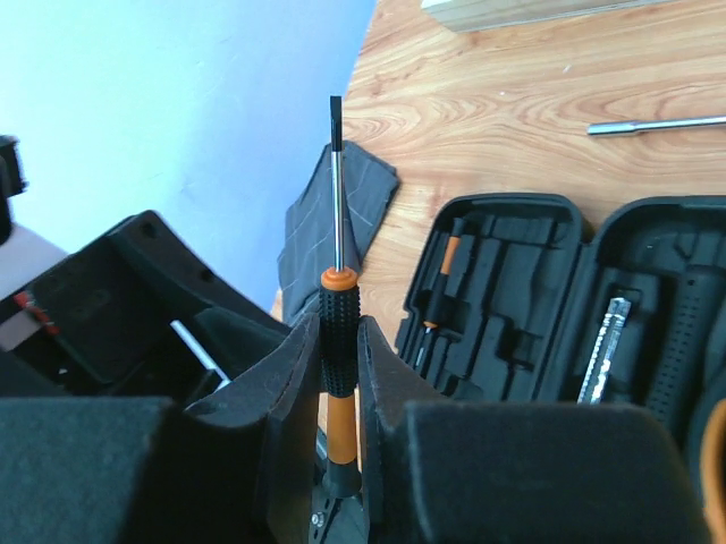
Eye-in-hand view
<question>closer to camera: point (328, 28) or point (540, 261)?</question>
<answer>Should be point (540, 261).</answer>
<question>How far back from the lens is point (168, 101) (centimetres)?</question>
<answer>Roughly 64.4cm.</answer>
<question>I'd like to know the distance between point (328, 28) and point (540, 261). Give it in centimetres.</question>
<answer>Approximately 59.3cm.</answer>
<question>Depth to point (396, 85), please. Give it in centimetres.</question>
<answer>Approximately 57.3cm.</answer>
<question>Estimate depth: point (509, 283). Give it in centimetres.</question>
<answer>About 31.9cm from the camera.</answer>
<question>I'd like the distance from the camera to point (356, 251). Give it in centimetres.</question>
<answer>That's 52.8cm.</answer>
